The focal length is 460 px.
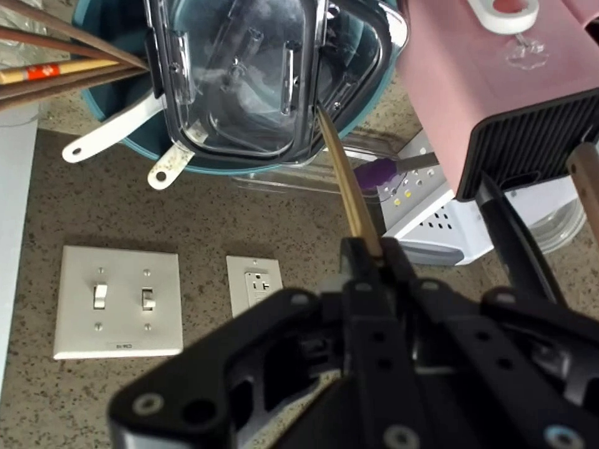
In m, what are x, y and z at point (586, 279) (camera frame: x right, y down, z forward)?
(0.408, 0.078, 0.658)

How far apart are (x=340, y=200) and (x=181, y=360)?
0.61 metres

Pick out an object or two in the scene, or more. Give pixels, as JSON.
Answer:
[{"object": "chopstick", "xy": [347, 181]}]

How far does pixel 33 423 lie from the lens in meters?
0.37

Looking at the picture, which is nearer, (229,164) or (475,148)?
(475,148)

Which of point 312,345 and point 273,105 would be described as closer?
point 312,345

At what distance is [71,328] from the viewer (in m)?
0.42

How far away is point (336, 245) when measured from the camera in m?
0.65

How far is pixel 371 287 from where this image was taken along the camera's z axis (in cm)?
12.9

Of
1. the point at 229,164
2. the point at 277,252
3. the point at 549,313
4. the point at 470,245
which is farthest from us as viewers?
the point at 470,245

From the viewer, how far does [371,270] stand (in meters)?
0.14

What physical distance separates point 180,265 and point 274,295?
408mm

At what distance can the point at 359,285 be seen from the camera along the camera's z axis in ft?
0.43

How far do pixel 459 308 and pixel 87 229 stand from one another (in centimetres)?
44.8

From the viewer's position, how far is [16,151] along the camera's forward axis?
42.0cm

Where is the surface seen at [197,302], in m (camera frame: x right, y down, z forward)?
(-0.112, 0.086, 0.498)

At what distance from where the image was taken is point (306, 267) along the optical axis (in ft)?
1.97

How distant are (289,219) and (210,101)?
0.850 ft
